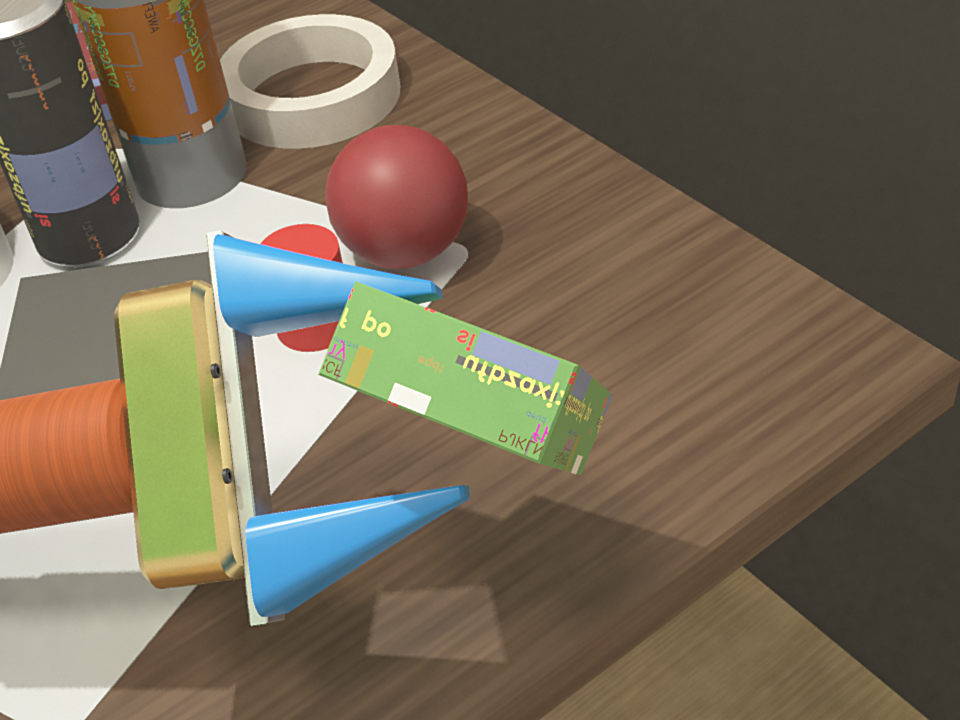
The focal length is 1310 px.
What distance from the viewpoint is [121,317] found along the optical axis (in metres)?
0.423

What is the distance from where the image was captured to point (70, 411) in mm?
422

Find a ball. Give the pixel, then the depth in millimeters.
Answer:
(396, 196), 578 millimeters

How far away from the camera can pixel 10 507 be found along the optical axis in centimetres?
42.7

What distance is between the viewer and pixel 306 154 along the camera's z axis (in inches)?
27.72

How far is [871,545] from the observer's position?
103.6 cm

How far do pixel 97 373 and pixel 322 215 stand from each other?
0.143 m

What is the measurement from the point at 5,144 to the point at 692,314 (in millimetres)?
322

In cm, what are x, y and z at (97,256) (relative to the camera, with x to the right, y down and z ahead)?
(-18.8, -5.1, 64.3)

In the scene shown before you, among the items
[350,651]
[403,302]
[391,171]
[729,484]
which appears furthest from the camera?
[391,171]

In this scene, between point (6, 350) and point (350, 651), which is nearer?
point (350, 651)

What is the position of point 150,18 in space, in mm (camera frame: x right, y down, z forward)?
(-152, -158, 604)

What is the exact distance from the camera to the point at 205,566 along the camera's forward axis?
408 millimetres

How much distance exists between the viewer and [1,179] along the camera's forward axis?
0.713 meters

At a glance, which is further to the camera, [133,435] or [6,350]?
[6,350]

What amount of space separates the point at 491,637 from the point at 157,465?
139 millimetres

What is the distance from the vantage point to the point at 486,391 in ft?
1.213

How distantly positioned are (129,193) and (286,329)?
0.250 m
